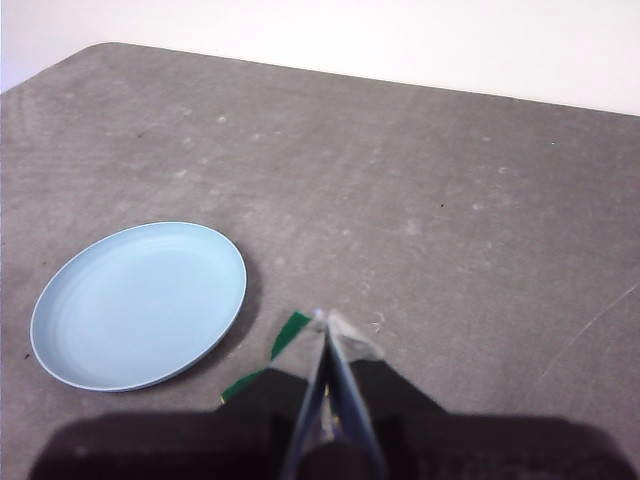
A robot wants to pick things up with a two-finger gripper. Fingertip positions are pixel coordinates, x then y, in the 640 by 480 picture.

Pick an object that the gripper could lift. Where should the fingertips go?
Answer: [[137, 327], [147, 405]]

